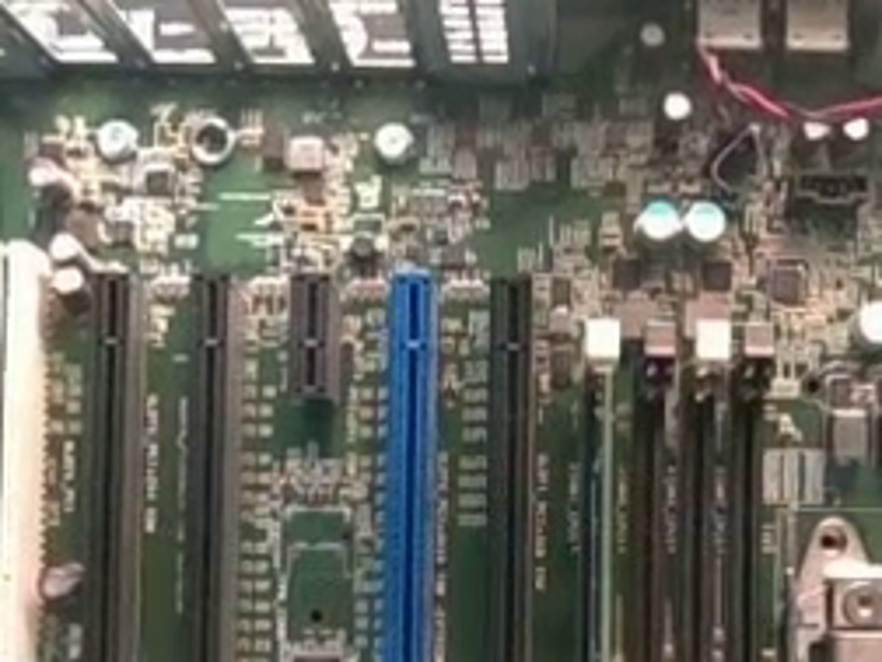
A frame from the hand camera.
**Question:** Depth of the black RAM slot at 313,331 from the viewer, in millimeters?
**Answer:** Approximately 284mm.

